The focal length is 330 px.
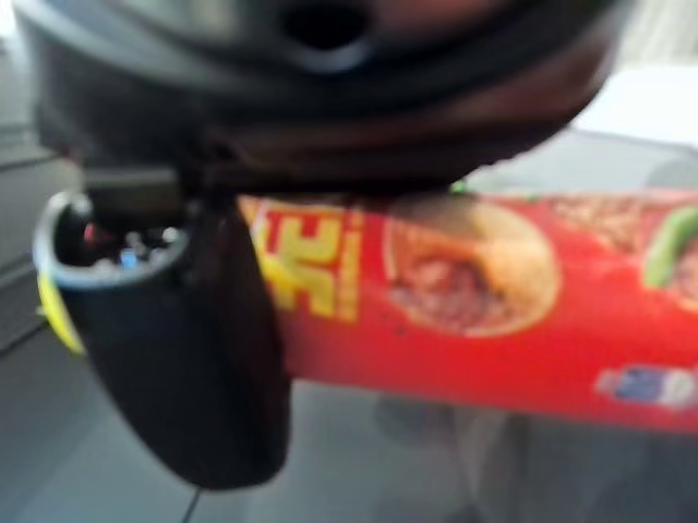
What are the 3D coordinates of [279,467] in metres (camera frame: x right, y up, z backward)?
(-0.018, -0.052, -0.087)

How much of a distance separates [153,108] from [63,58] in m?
0.01

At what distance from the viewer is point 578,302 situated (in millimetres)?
73

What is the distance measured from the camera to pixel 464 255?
0.08 metres

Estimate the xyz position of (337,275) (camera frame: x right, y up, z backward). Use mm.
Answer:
(-2, -1, -77)

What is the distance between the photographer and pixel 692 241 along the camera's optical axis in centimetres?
7.2

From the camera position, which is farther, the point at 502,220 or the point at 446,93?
the point at 502,220

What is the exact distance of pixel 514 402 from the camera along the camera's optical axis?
0.264 ft

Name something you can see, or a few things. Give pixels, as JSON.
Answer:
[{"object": "red chip can", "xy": [469, 295]}]

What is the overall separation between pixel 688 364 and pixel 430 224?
0.210 ft

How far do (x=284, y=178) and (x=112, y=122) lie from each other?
2.7cm

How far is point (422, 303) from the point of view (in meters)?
0.08

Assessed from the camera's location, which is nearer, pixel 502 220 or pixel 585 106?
pixel 585 106

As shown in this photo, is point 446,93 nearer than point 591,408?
Yes

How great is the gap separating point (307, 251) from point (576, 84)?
0.06 metres

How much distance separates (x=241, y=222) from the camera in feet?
0.21

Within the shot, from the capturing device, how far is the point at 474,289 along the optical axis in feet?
0.25

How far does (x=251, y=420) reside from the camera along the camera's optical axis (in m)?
0.07
